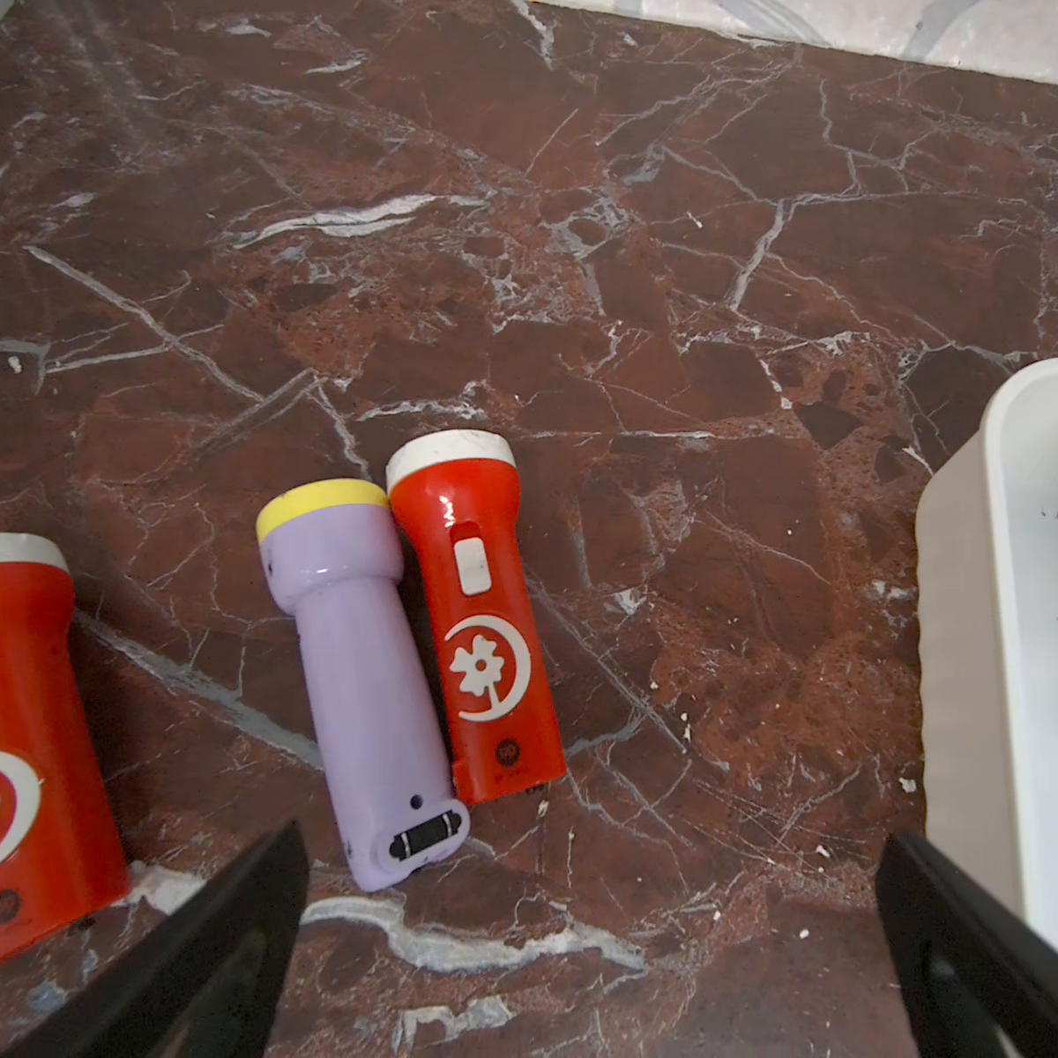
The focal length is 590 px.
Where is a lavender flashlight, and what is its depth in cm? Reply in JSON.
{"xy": [324, 526], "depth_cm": 19.6}
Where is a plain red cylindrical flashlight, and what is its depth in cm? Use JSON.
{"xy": [454, 487], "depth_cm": 20.5}
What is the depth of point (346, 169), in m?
0.312
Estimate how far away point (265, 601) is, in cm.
22.9
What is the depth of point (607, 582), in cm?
24.4
